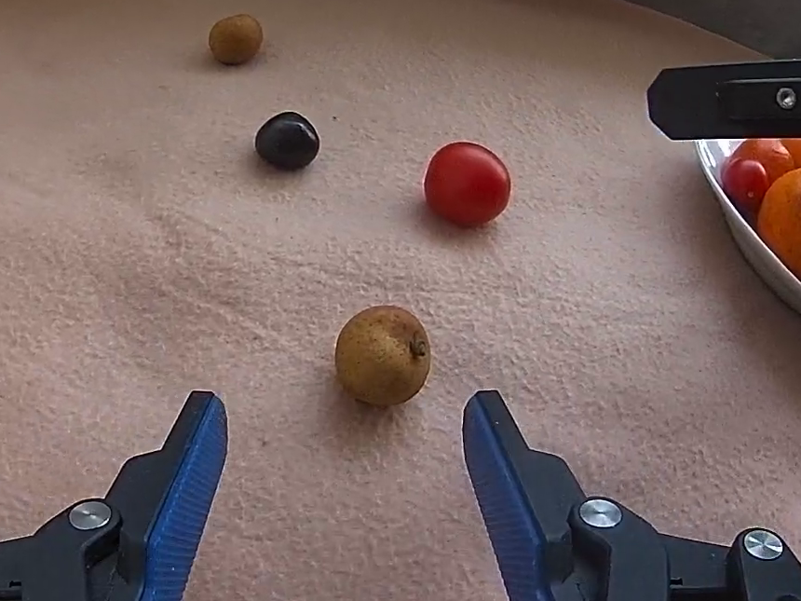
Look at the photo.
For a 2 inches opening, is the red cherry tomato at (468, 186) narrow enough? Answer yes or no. yes
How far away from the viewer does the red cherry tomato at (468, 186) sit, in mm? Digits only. 205
